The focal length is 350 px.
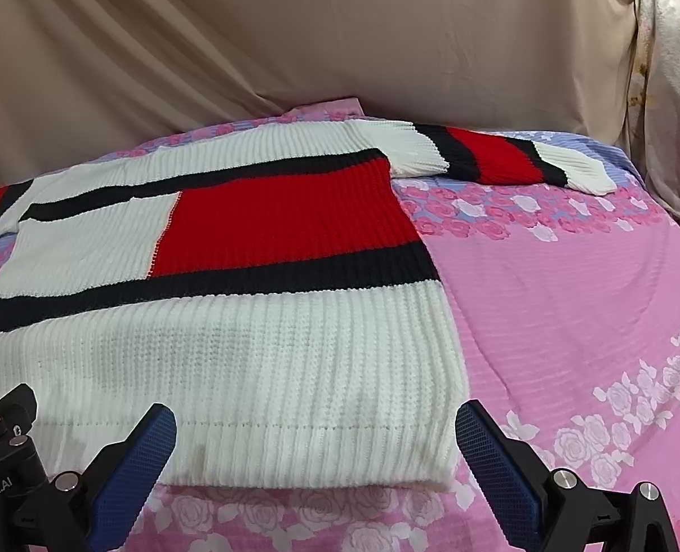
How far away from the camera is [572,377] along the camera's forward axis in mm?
189

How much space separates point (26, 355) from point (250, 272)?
178 mm

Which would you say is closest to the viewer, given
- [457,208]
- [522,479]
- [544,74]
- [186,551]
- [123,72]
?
[522,479]

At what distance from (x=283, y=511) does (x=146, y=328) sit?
0.128 meters

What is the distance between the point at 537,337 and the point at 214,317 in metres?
0.215

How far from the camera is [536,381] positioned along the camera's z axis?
7.43 inches

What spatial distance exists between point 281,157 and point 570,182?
1.335 ft

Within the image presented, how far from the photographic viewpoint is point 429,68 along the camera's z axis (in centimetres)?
49.9

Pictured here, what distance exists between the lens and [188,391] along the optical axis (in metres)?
0.168

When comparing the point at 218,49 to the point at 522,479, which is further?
the point at 218,49

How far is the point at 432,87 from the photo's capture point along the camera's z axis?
527mm

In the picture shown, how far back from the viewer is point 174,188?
358 mm

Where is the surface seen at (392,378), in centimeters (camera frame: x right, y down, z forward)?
(2.9, 5.4, 18.1)

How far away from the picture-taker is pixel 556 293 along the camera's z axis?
0.833 ft

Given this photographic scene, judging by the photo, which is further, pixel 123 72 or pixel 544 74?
pixel 544 74

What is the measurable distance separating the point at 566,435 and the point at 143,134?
2.325 feet

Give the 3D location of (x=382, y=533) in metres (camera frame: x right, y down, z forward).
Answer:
(0.021, 0.114, 0.125)

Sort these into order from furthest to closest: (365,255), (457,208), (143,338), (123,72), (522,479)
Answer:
(123,72)
(457,208)
(365,255)
(143,338)
(522,479)

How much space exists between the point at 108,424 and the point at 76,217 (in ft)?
0.961

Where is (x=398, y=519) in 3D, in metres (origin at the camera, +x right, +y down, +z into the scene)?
(0.029, 0.110, 0.130)

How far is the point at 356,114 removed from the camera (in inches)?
22.28

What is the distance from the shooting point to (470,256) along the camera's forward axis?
0.286 metres

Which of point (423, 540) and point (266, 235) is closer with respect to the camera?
point (423, 540)
